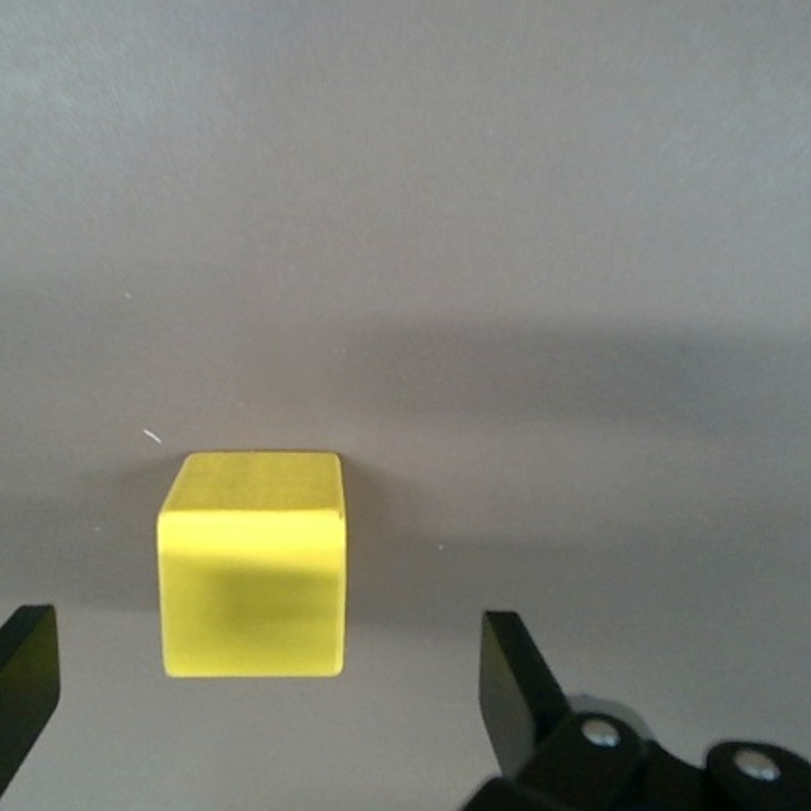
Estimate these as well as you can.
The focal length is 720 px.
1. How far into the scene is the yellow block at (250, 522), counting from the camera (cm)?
around 19.1 cm
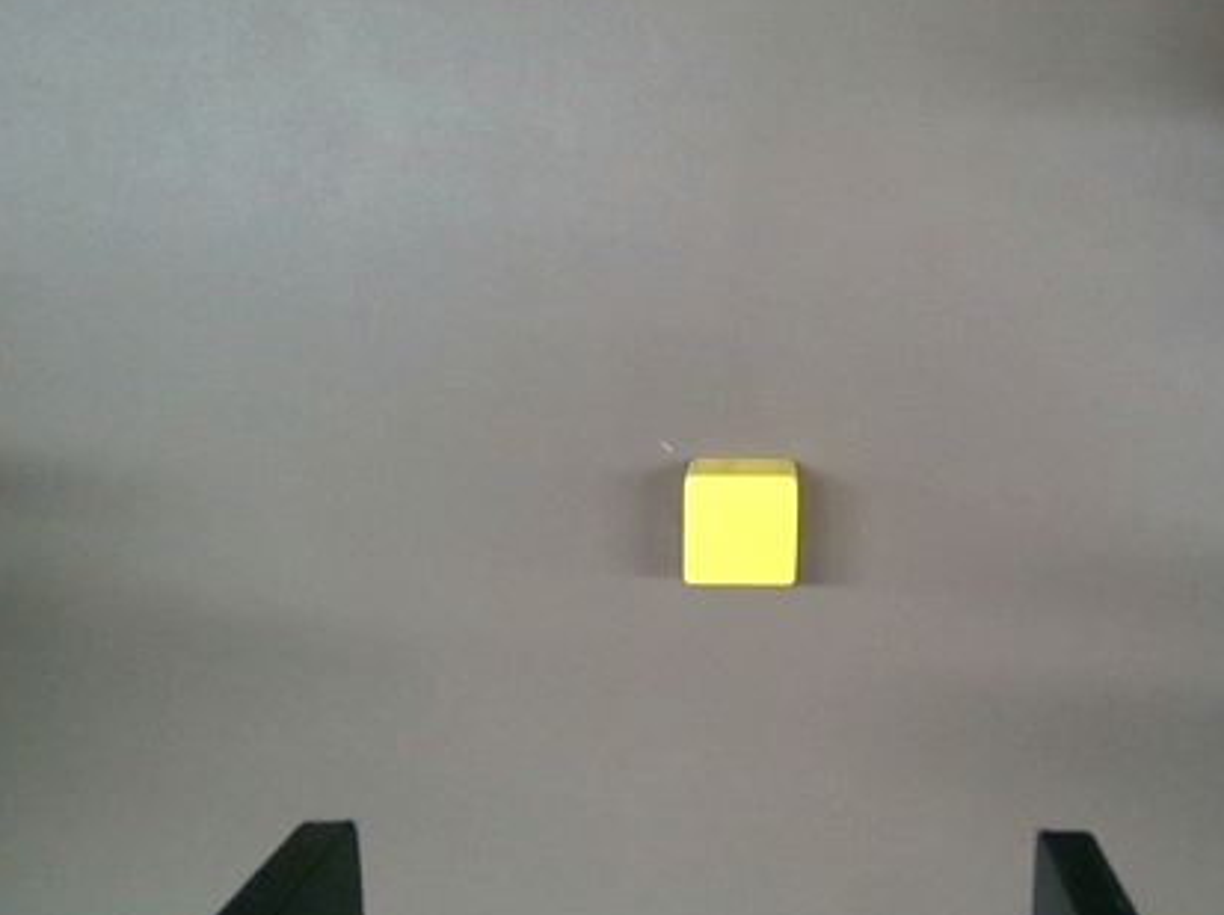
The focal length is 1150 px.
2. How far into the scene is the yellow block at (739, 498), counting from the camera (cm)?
around 50.3 cm
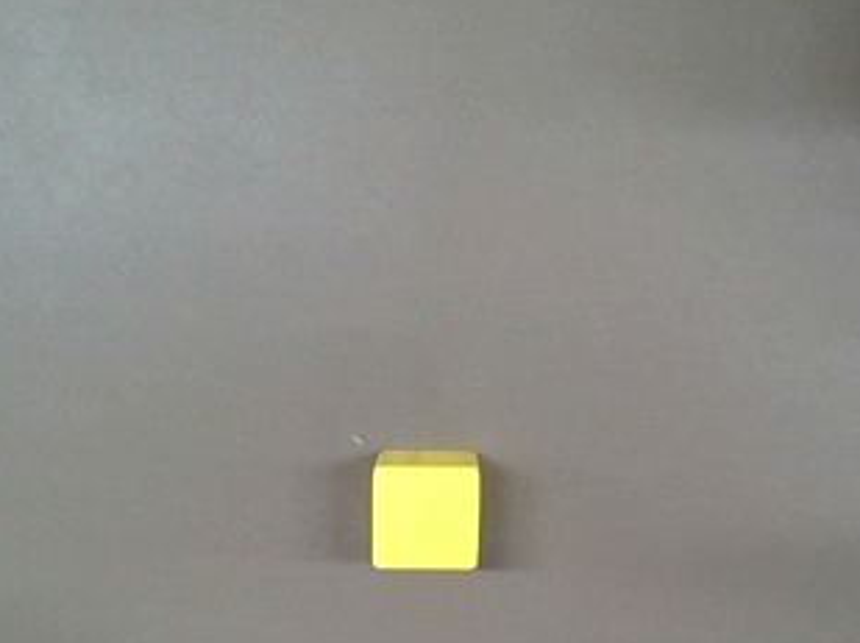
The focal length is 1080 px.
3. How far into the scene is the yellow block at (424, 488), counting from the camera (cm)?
around 50.3 cm
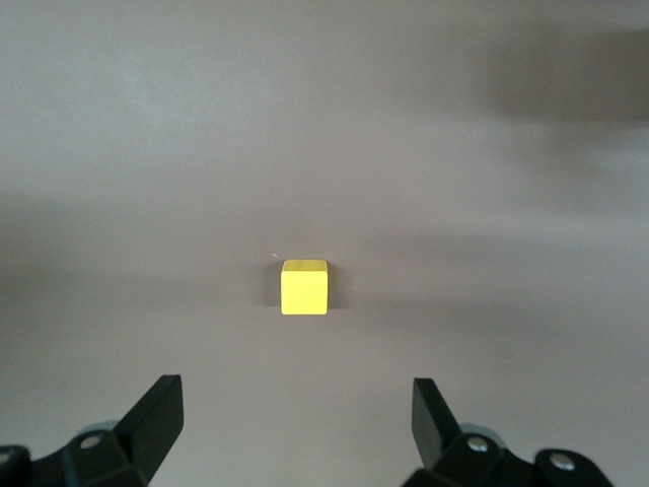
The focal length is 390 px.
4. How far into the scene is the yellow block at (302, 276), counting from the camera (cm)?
around 41.9 cm
